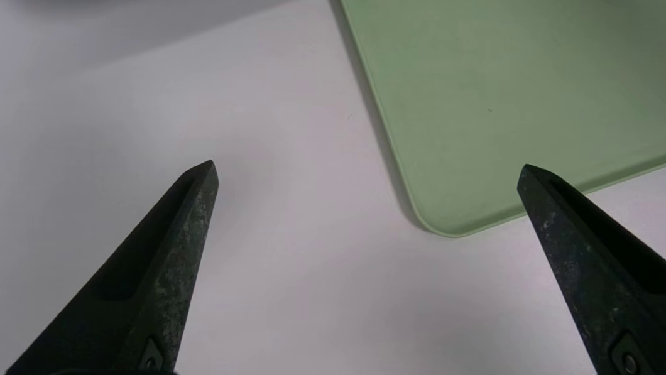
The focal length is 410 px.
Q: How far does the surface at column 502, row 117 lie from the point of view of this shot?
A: About 0.324 m.
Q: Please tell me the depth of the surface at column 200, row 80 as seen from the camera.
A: Close to 0.330 m.
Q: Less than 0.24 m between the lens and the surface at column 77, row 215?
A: no
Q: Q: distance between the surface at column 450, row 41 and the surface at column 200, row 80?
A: It comes to 0.206 m.
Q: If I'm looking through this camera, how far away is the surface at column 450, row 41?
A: Around 0.328 m.
